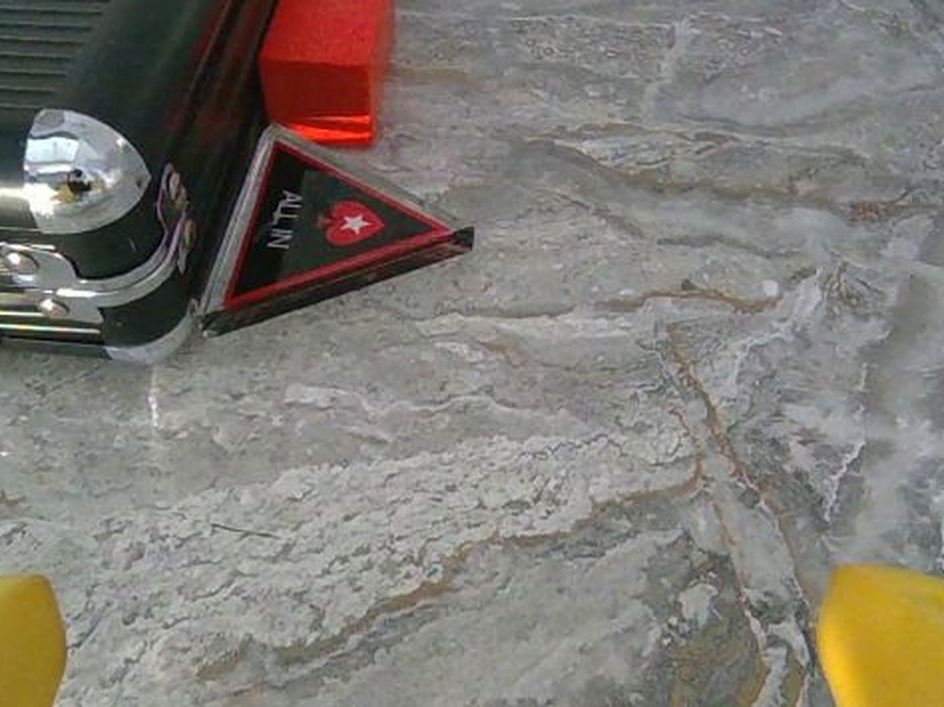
To push the red block at (x=329, y=36) off the farther of the photo's left and right edges, which side of it do I poke, right or left?

left

Stitching this image onto the right end of a panorama, would the red block at (x=329, y=36) sit nearer the stitch line than the far edge?

yes

